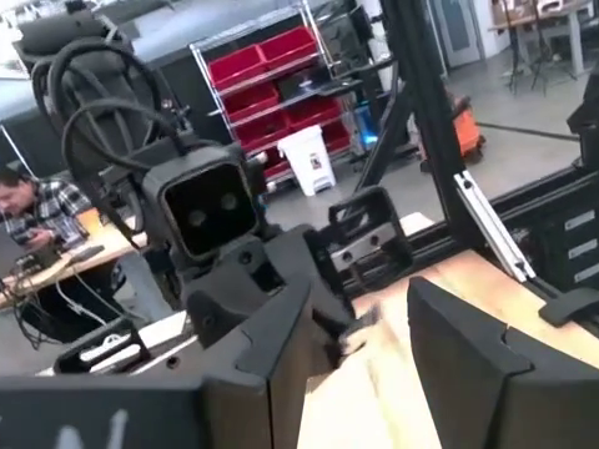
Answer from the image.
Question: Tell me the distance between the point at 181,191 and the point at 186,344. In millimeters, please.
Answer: 72mm

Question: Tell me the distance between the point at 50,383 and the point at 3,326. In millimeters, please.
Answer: 4192mm

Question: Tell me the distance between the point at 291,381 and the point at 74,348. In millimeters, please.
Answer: 134mm

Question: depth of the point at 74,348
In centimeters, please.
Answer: 17.2cm

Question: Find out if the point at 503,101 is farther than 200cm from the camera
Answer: Yes

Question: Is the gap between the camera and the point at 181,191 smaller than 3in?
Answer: No

